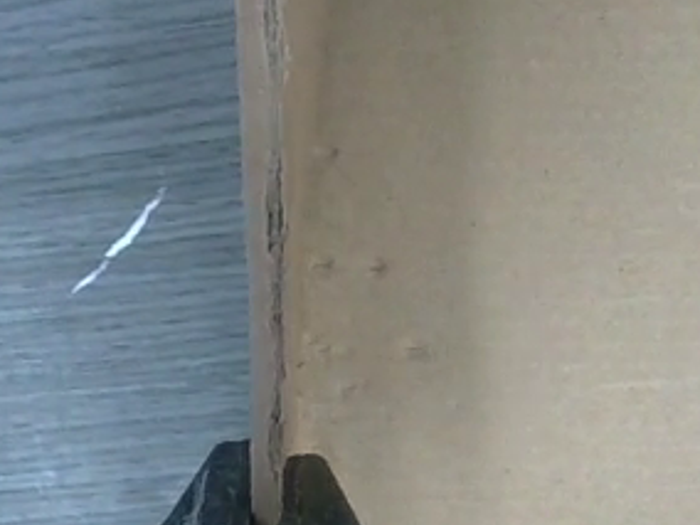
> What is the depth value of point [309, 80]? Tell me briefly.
Estimated at 155 millimetres.
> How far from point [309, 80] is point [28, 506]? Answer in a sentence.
That's roughly 95 millimetres.
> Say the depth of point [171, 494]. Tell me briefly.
Approximately 177 millimetres.
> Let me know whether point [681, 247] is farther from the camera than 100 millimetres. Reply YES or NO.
YES
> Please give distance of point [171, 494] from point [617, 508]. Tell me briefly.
82 millimetres
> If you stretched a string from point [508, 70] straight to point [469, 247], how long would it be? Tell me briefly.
29 millimetres or so.
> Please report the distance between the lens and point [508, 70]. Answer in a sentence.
Its depth is about 159 millimetres.
